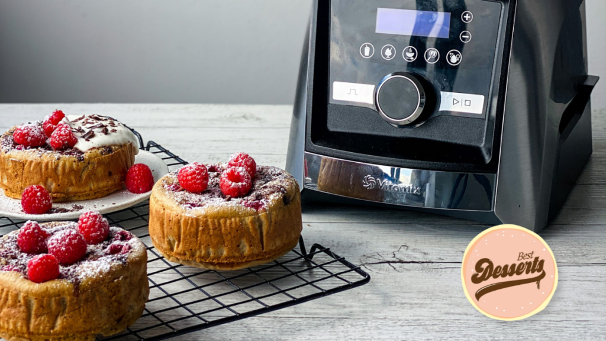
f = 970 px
[request] Which is the more faraway one, the whipped cream topping @ (x=99, y=131) or the round cake @ (x=226, y=221)?
A) the round cake
B) the whipped cream topping
[reply] B
[request] Which is the more faraway one, the raspberry @ (x=67, y=246) or the chrome trim strip @ (x=400, y=185)?
A) the raspberry
B) the chrome trim strip
[reply] B
[request] Please estimate how far the raspberry @ (x=67, y=246) lies from the whipped cream topping @ (x=99, y=131).
A) 23.6 cm
B) 78.6 cm
C) 43.1 cm
D) 143.3 cm
[reply] A
[request] Do you know how wide the raspberry @ (x=67, y=246) is?
A) 4.1 cm
B) 2.2 cm
[reply] B
[request] The chrome trim strip @ (x=400, y=185): how long?
A) 14.0 cm
B) 53.1 cm
C) 27.2 cm
[reply] A
[request] Need to know how long the round cake @ (x=226, y=221) is before moving on.
A) 1.3 cm
B) 10.3 cm
C) 5.1 cm
D) 2.6 cm
[reply] B
